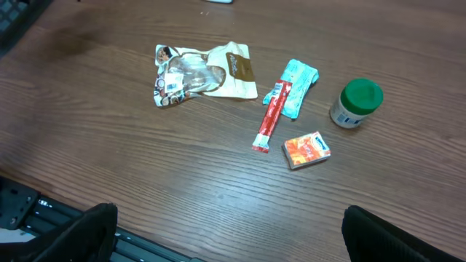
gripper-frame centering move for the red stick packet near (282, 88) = right by 0.105 m; down by 0.055 m
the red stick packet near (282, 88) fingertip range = 0.433 m
